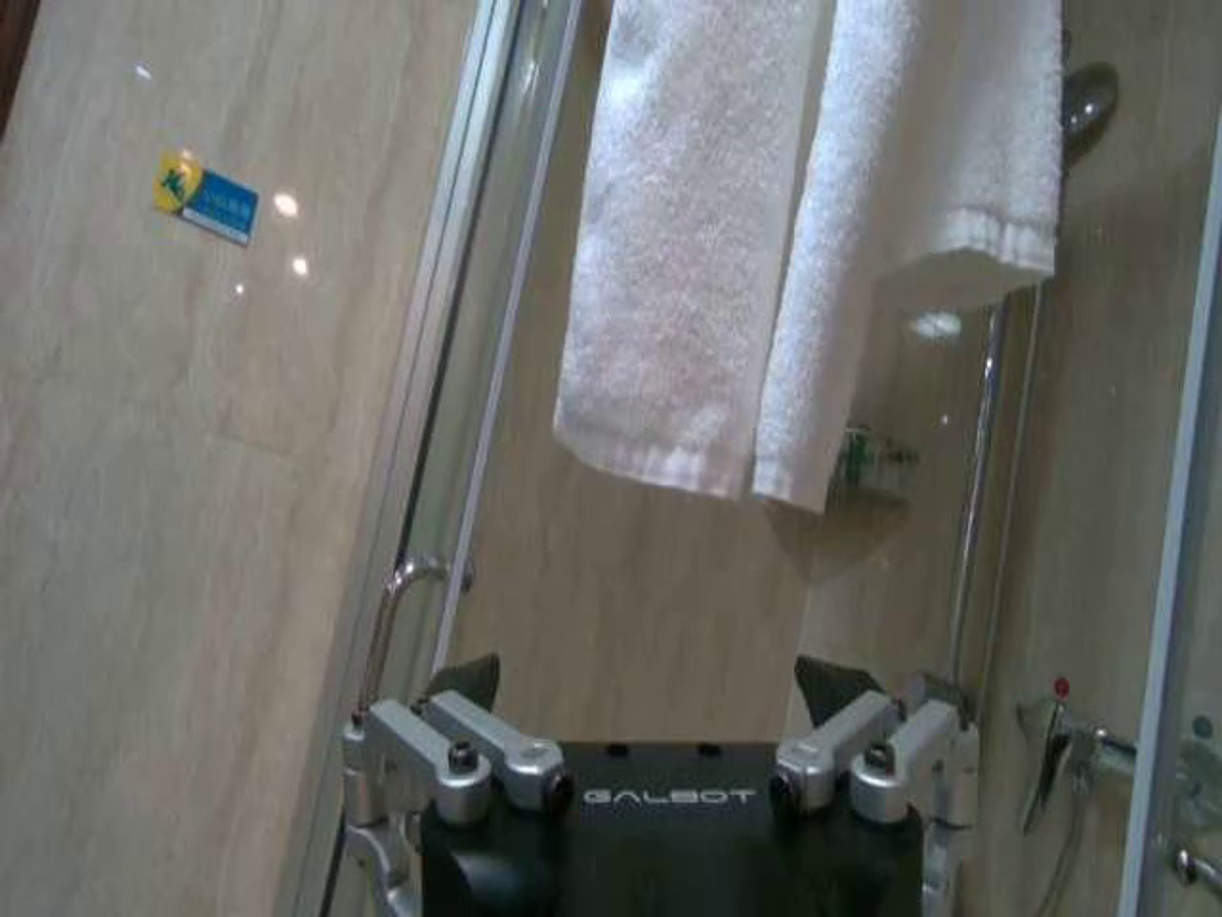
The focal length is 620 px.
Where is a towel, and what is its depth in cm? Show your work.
Position in the image: (749, 237)
Endpoints: (584, 209), (1051, 270)
Size in pixels = sqrt((1051 - 584)^2 + (270 - 209)^2) = 471 px
Real size ≈ 24.7 cm
Depth = focal length * real size / size in pixels = 620 * 24.7 / 471 = 32.5 cm
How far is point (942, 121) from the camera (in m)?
0.317
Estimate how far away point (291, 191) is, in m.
0.907
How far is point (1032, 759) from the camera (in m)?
0.821
